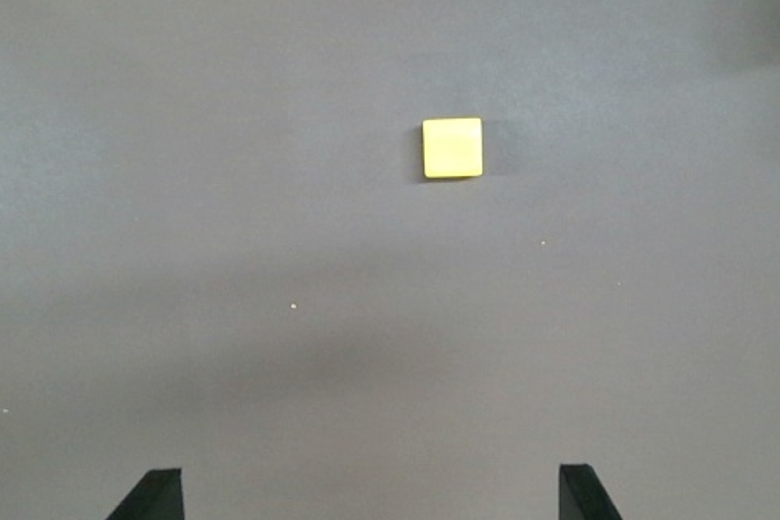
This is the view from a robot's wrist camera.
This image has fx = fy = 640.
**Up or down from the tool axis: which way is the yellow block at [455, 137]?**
up

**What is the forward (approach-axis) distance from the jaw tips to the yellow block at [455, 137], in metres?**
0.402 metres

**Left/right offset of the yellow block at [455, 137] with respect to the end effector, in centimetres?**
5.0 centimetres to the right

